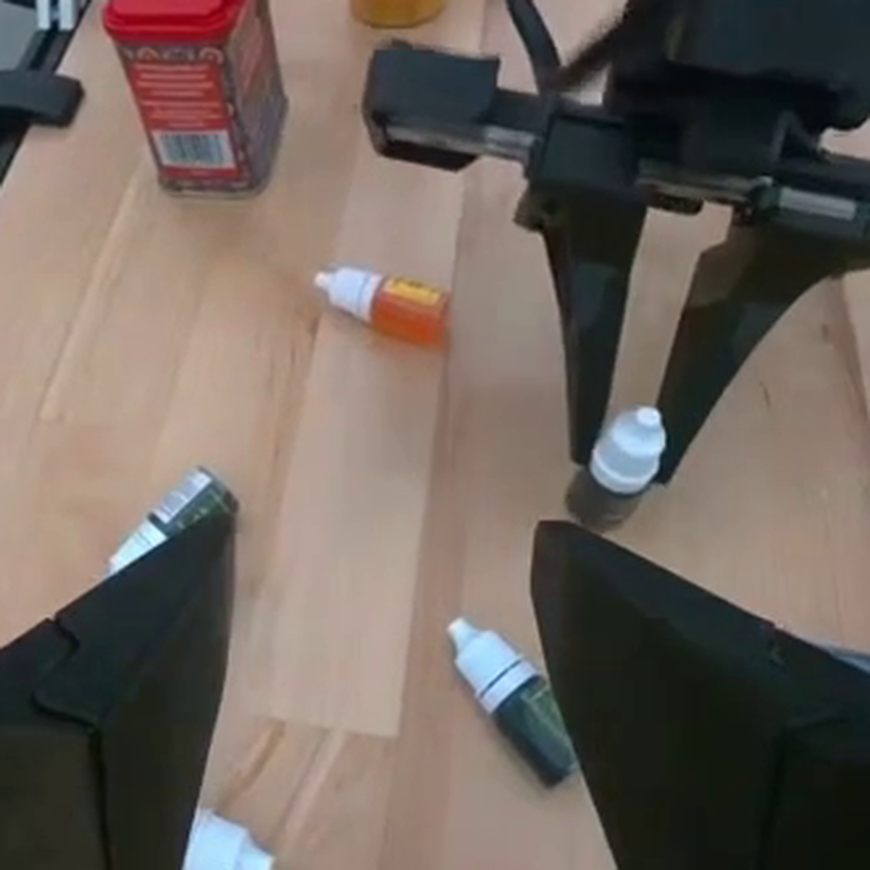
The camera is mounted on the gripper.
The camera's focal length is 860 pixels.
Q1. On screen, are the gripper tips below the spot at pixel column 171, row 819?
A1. no

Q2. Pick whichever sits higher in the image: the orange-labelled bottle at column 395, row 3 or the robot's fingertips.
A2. the orange-labelled bottle at column 395, row 3

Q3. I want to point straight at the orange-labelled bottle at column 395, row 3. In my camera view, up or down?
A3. up

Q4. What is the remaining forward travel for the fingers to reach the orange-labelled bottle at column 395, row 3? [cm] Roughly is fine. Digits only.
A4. 33

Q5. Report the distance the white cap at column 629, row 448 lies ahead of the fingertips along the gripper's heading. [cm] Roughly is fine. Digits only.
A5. 11

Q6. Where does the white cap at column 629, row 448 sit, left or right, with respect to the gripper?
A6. right

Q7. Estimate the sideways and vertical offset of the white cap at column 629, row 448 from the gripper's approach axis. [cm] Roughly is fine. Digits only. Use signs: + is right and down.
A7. [7, 4]

